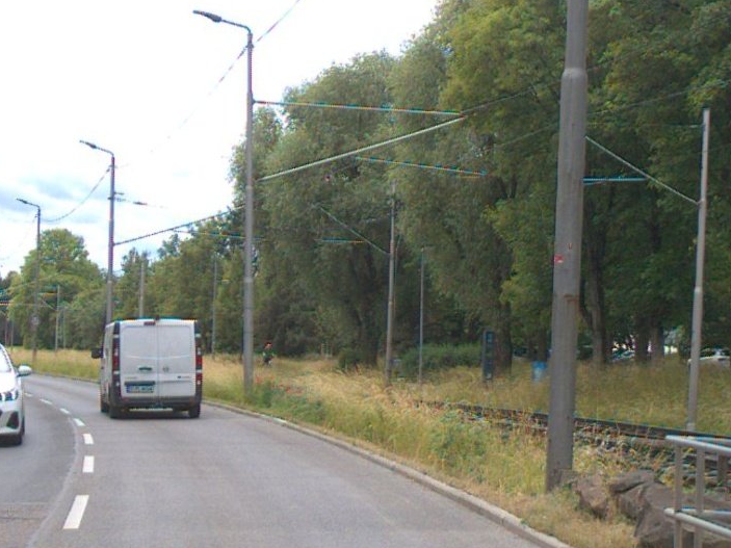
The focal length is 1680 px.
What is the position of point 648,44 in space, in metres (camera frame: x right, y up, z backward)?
(8.62, 6.67, -51.57)

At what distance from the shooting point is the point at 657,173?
5114 cm

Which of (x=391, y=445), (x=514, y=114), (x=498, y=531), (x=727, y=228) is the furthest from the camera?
(x=514, y=114)

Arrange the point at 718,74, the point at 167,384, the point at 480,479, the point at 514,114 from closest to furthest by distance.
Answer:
the point at 480,479, the point at 167,384, the point at 718,74, the point at 514,114

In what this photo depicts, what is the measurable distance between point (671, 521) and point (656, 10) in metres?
38.2

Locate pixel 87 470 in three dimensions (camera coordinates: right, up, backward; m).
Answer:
(-3.30, -2.23, -19.85)

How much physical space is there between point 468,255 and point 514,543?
62243 millimetres

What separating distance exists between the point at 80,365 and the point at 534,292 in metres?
23.2

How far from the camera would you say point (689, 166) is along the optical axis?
49261mm

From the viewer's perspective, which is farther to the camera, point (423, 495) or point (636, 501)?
point (423, 495)

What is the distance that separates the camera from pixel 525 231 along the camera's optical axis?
196ft

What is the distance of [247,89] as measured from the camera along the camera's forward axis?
131ft

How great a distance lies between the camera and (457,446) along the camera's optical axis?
20.3 m

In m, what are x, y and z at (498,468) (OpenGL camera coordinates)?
(1.41, -1.95, -17.68)

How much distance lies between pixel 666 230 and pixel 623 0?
8512mm

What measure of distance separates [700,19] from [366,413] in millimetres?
22631

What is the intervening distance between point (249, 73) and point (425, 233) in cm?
3709

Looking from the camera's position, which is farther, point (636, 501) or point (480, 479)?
point (480, 479)

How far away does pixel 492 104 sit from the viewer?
198 ft

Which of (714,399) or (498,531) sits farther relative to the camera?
(714,399)

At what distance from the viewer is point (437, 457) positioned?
21090 mm

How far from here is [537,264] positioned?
58.6 m

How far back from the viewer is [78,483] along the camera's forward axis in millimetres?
18315
